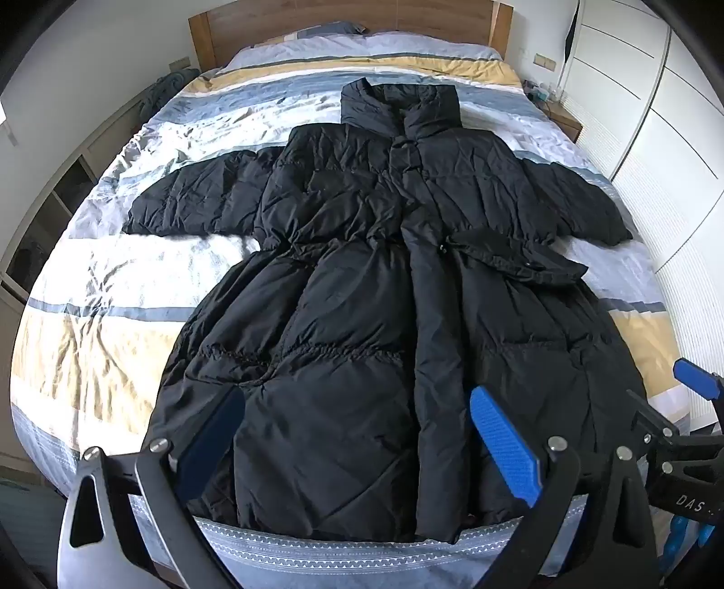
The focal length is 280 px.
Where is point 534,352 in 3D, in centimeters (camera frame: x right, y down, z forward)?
(18.8, 5.1, 25.3)

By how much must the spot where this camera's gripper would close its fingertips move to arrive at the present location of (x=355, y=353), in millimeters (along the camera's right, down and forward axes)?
(-3, 11, 127)

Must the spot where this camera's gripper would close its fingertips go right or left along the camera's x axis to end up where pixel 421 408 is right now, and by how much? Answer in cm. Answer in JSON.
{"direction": "right", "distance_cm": 5.5}

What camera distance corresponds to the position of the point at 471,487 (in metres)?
0.198

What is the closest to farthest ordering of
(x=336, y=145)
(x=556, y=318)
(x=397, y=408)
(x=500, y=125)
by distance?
(x=397, y=408), (x=556, y=318), (x=336, y=145), (x=500, y=125)

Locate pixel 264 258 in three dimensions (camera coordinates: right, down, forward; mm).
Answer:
(-117, -57, 324)

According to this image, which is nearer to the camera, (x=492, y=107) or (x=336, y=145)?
(x=336, y=145)

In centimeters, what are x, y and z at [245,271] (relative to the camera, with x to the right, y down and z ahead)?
(-13.4, -3.9, 30.9)

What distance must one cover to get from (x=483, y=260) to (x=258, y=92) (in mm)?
1029

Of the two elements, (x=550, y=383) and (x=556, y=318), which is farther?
(x=556, y=318)

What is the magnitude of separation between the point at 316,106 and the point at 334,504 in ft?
2.905

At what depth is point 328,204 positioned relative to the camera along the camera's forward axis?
0.351m

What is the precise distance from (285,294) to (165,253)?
0.293m

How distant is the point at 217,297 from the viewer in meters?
0.292

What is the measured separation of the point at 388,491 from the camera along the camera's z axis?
0.194 m

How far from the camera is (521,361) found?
24.8 cm

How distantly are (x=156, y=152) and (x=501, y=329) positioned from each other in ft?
3.252

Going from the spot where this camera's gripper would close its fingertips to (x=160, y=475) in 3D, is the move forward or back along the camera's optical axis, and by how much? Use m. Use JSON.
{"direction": "back", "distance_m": 0.080}

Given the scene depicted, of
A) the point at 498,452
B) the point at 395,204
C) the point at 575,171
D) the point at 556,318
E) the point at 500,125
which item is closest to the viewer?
the point at 498,452

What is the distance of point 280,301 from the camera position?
28.4 cm

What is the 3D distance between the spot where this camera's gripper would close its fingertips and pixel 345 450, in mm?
117

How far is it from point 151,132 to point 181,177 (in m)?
0.618

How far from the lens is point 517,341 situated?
0.853 ft

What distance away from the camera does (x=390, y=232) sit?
34.8cm

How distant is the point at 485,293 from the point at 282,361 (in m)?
0.222

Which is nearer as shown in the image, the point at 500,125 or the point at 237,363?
the point at 237,363

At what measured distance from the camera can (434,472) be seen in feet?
0.644
